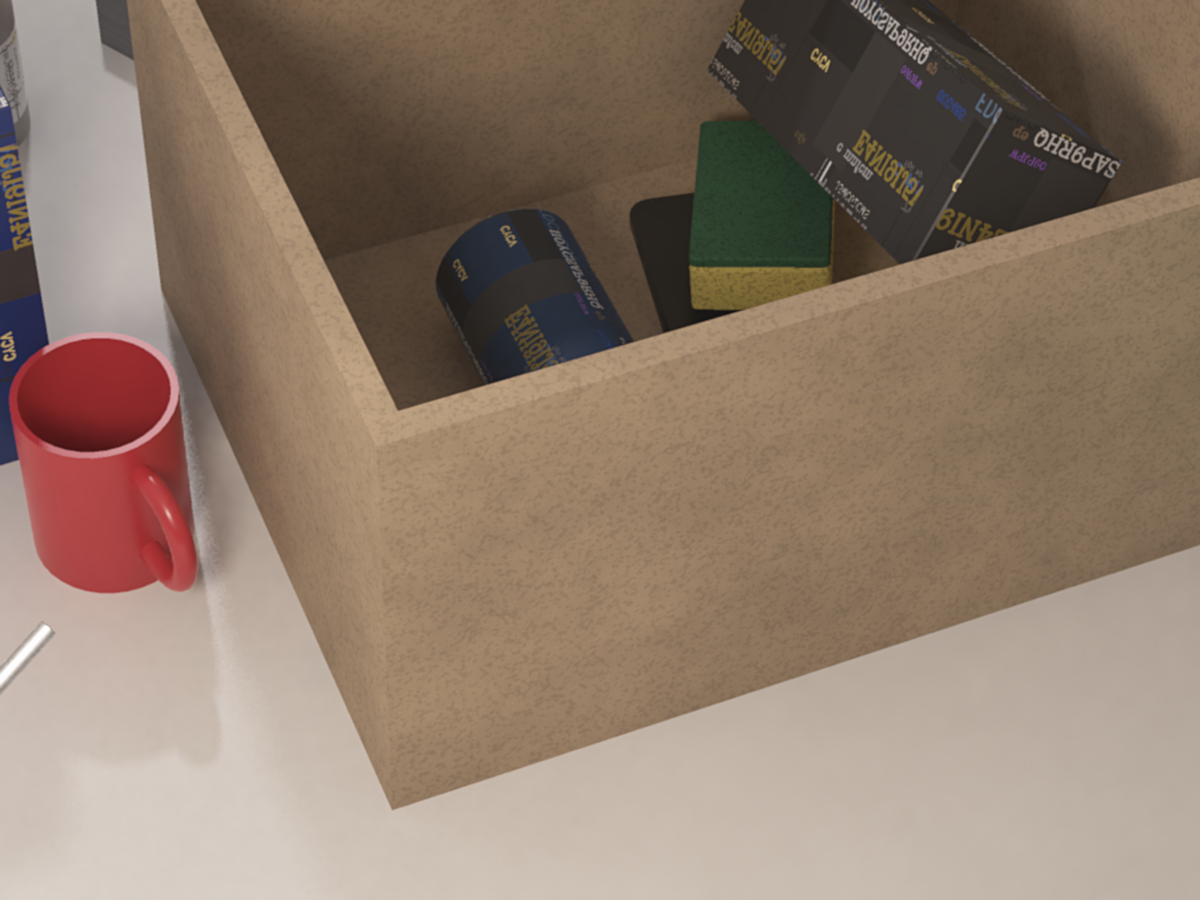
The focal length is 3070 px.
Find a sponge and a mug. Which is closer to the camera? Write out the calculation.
Sponge: at (755, 221), depth ≈ 135.1 cm
Mug: at (113, 493), depth ≈ 121.9 cm
Depths: 121.9 < 135.1
Answer: mug
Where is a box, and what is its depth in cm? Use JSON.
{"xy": [909, 121], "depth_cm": 123.0}
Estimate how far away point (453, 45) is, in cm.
132.2
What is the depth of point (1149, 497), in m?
1.256
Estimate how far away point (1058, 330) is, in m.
1.143
